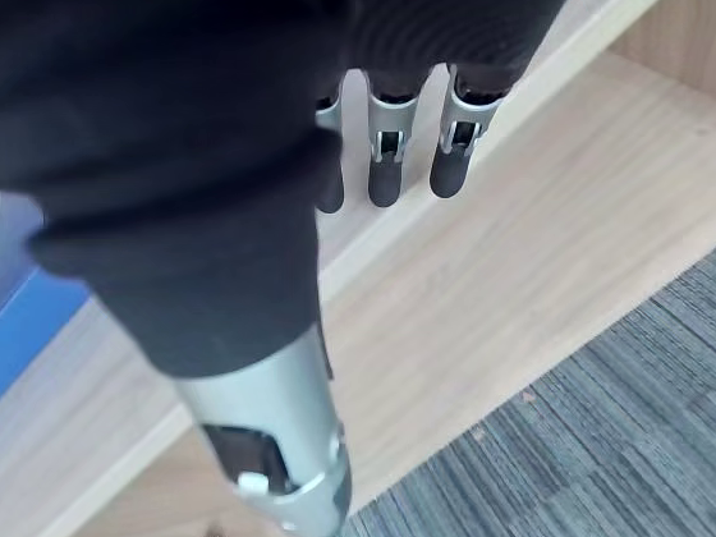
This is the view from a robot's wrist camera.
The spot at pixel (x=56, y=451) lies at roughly 0.237 m from the camera.
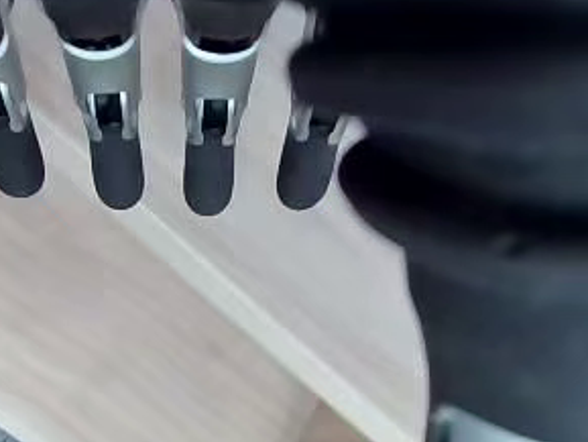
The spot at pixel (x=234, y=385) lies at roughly 0.667 m from the camera.
